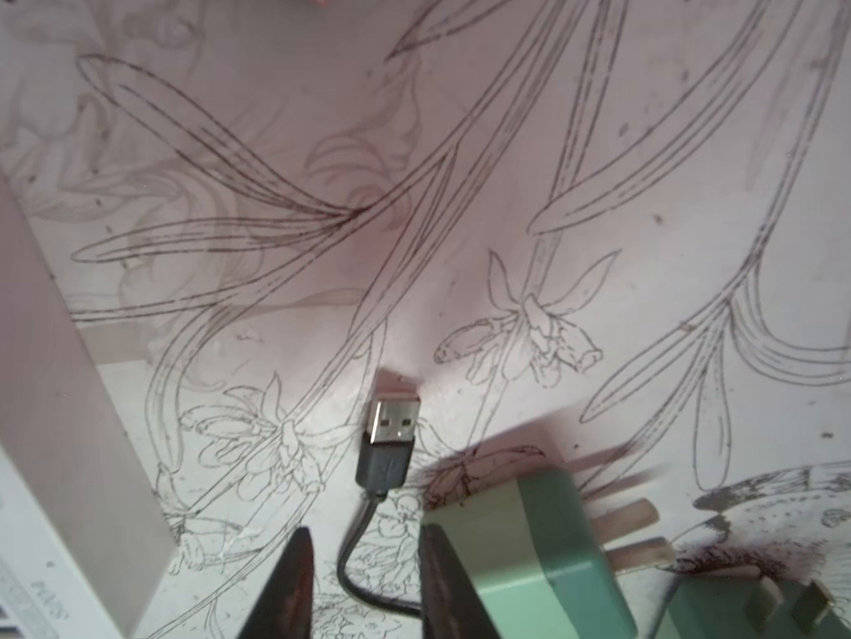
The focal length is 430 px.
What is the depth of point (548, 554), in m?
0.103
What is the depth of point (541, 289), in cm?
10.2
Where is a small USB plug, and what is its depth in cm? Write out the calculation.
Position in the image: (386, 447)
Edges: (377, 493), (398, 395)
Size in the image = sqrt((398 - 377)**2 + (493 - 395)**2) = 100 px
True size ~ 2.7 cm
Depth = focal length * true size / size in the image = 430 * 2.7 / 100 = 11.6 cm
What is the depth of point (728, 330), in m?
0.103
